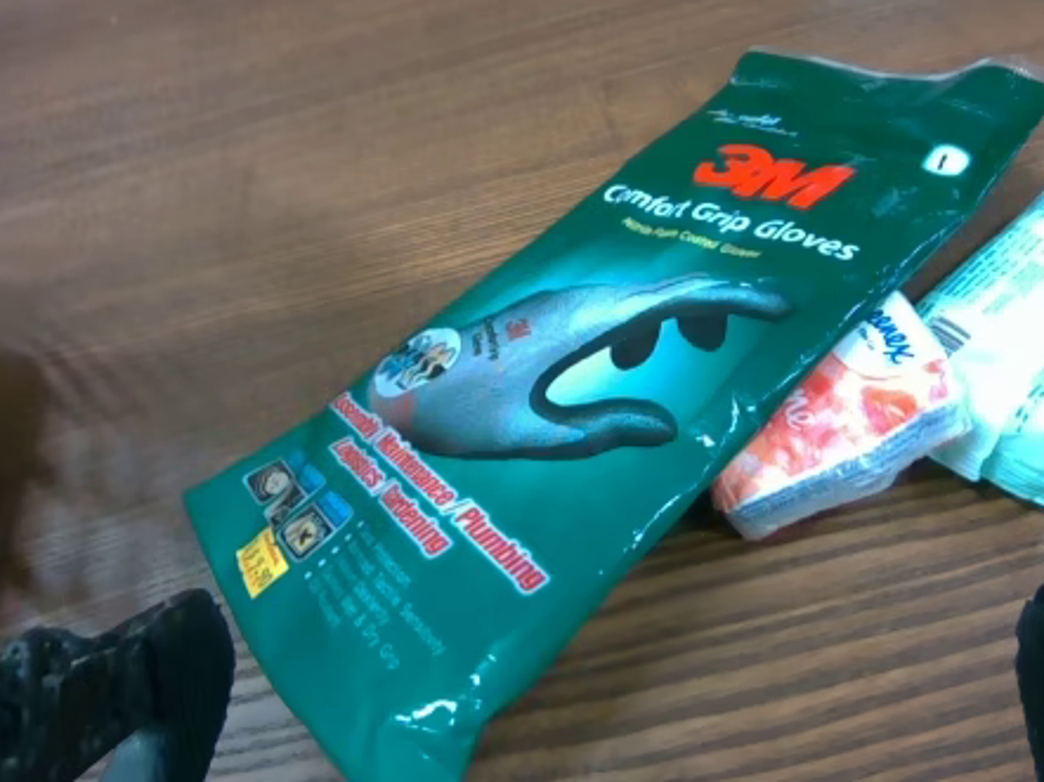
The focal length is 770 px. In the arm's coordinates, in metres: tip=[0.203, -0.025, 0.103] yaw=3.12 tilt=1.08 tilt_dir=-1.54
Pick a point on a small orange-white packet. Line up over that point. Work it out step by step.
Small orange-white packet: pixel (875, 407)
Where the gripper would land: (674, 768)
Error right in the image ≈ 0.056 m
Error up in the image ≈ 0.079 m
Image right, in the arm's axes = (cos(yaw), sin(yaw)) = (cos(3.12), sin(3.12)) = (-1.000, 0.022)
Image up, in the arm's axes = (-sin(yaw), cos(yaw)) = (-0.022, -1.000)
Move = error right · image right + error up · image up = 0.056 · (-1.000, 0.022) + 0.079 · (-0.022, -1.000) = (-0.058, -0.078) m
Target = tip + move = (0.203, -0.025) + (-0.058, -0.078) = (0.145, -0.103) m
Distance to move = √((-0.058)² + (-0.078)²) = 0.097 m
Already lined up (within 0.02 m)? 0.097 ≥ 0.02, so no
